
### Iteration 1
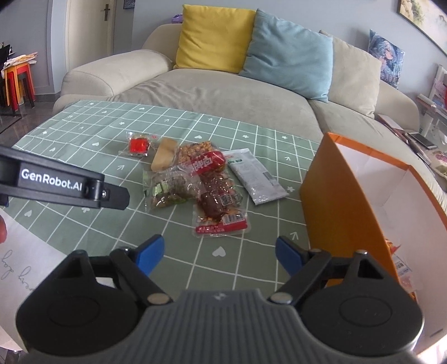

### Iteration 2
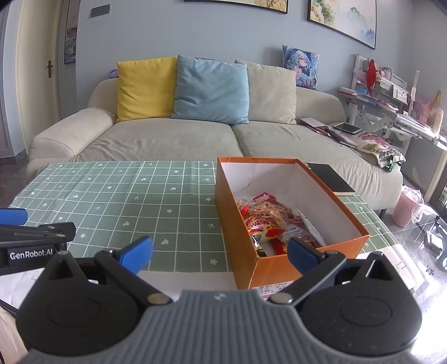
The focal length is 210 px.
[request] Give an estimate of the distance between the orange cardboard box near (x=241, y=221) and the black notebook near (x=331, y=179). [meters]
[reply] 0.526 meters
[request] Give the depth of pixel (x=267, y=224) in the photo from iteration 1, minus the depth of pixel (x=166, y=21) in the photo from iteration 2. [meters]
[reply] -0.855 meters
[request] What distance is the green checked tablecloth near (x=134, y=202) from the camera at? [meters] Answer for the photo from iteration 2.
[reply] 0.501 meters
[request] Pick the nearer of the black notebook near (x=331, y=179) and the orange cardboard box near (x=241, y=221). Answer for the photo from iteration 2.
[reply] The orange cardboard box
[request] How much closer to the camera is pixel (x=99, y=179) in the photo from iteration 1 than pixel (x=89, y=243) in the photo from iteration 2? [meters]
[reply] 0.261 meters
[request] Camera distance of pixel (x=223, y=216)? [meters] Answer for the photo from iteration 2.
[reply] 0.437 meters
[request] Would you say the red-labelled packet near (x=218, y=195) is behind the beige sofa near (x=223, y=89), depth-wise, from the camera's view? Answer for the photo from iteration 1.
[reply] No
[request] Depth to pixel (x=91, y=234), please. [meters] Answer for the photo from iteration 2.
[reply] 0.387 meters
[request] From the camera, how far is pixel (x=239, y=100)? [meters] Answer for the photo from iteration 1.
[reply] 0.634 meters
